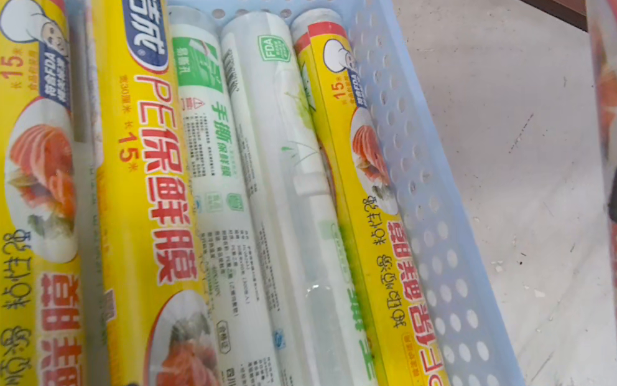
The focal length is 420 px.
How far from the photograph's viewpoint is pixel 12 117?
18.4cm

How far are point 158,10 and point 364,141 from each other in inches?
5.15

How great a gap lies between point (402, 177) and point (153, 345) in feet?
0.520

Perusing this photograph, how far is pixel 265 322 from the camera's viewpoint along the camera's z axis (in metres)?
0.215

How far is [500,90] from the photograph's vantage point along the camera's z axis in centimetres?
36.0

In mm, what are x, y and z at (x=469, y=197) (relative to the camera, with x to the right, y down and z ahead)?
(127, 3, 315)

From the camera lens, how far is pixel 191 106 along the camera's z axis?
9.34 inches

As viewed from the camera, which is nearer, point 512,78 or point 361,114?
point 361,114

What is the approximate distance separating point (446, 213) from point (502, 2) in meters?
0.295

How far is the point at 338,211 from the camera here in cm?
25.2

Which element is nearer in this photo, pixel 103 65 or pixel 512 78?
pixel 103 65

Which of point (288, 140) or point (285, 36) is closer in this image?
point (288, 140)

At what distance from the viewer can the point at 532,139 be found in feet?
1.141

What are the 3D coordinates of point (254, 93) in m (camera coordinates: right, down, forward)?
(-0.031, -0.056, 0.254)

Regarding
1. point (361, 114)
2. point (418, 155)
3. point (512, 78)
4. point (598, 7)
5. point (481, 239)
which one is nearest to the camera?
point (598, 7)

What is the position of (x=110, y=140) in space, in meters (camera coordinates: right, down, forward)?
(-0.085, -0.022, 0.192)

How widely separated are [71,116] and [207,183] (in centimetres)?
6.9

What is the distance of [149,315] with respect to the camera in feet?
0.554

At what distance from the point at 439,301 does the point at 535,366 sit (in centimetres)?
11.0

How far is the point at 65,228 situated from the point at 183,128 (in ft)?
0.210

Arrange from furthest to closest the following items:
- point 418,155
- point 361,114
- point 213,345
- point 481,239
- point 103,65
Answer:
point 481,239, point 361,114, point 418,155, point 103,65, point 213,345

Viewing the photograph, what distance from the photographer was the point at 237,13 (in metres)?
0.275

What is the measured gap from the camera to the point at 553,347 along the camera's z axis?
0.938 ft
